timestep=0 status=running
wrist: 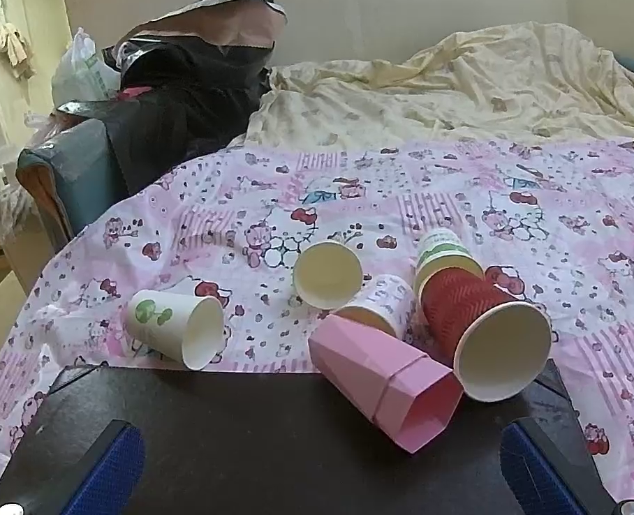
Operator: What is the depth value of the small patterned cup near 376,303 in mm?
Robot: 357mm.
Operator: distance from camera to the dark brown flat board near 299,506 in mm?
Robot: 258mm.
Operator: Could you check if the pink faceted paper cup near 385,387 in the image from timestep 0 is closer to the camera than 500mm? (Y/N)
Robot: Y.
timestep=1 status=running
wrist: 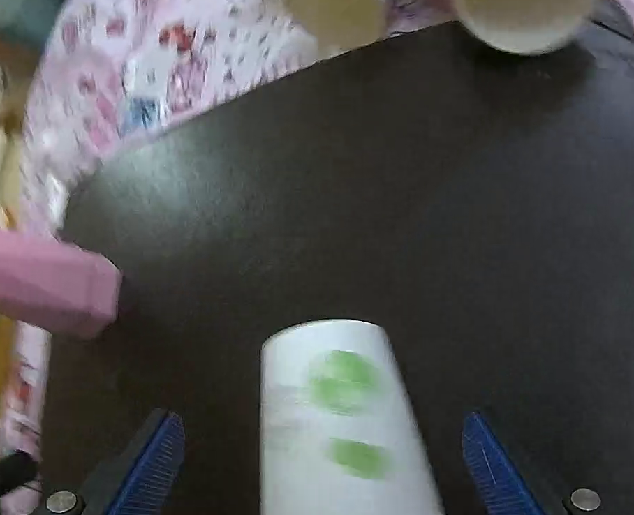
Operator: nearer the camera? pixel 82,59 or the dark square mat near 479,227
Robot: The dark square mat near 479,227.
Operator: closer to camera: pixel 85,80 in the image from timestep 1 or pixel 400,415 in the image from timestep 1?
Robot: Pixel 400,415 in the image from timestep 1.
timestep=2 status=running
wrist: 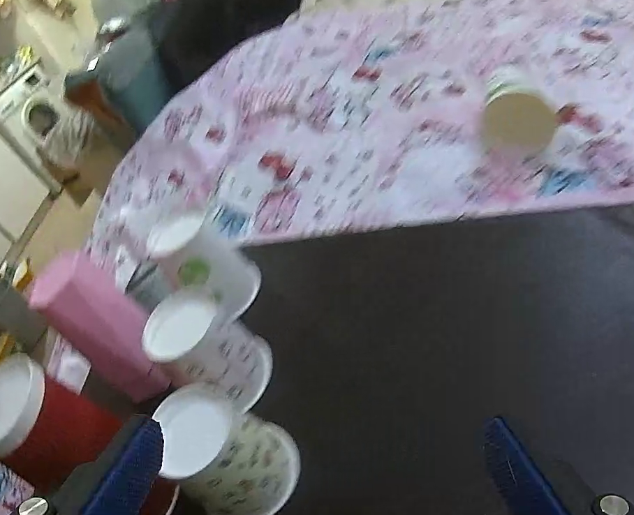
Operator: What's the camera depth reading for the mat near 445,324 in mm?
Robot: 276mm.
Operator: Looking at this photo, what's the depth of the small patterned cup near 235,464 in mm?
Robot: 199mm.
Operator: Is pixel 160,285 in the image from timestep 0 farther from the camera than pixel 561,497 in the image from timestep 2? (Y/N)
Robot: Y.
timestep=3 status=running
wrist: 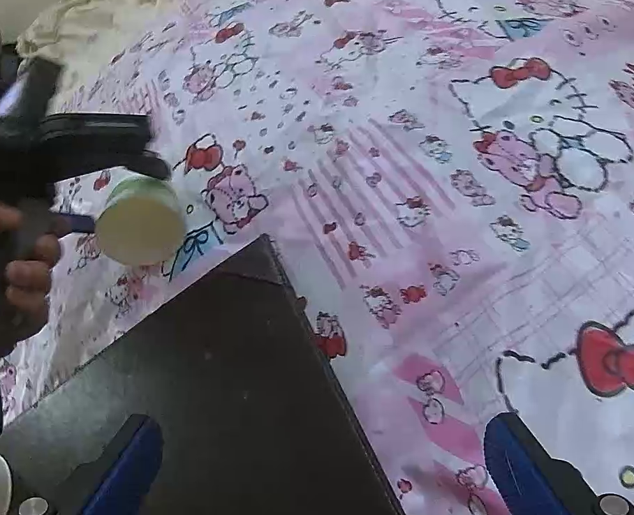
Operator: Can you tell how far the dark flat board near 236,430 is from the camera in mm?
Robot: 234mm.
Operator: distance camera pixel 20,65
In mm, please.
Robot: 1041mm.
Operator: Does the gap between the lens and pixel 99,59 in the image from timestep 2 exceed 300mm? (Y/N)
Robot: Y.
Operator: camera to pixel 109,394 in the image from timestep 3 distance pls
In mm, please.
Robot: 288mm.
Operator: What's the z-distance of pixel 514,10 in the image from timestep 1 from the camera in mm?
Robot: 184mm.
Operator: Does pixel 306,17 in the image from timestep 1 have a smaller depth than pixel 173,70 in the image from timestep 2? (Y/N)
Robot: Y.
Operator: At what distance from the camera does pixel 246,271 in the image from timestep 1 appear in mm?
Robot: 252mm.
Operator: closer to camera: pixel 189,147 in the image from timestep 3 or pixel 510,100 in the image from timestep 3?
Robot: Pixel 510,100 in the image from timestep 3.
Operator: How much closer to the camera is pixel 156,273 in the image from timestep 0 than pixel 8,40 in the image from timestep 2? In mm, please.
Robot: 1691mm.
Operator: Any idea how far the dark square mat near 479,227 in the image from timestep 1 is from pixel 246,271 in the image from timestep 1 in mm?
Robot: 134mm.
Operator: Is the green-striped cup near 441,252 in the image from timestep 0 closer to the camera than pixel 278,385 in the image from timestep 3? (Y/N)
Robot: N.
